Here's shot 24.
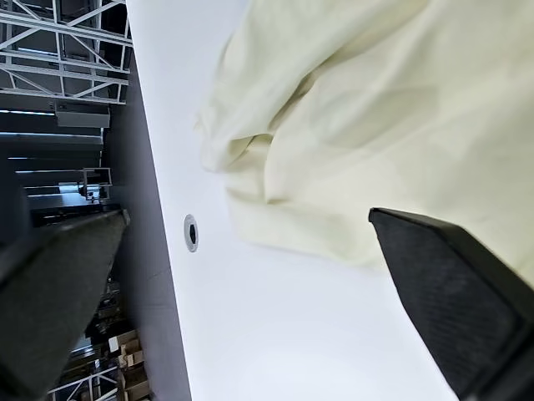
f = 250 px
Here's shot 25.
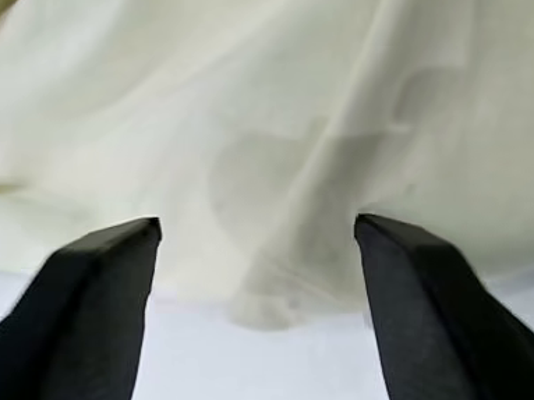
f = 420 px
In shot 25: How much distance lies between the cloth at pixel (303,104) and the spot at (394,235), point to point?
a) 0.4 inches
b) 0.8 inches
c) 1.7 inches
c
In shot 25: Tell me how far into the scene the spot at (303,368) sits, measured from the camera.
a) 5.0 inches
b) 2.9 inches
a
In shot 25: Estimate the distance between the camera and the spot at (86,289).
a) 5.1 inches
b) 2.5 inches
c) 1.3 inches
b
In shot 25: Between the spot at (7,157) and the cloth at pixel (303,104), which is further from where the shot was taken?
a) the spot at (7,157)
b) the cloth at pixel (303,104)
a
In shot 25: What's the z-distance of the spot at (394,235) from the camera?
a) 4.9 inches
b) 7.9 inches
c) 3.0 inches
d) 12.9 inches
c
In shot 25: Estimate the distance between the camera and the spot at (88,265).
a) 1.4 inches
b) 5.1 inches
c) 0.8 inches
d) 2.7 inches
d
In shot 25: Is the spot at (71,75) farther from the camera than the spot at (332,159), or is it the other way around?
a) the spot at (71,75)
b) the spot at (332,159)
a
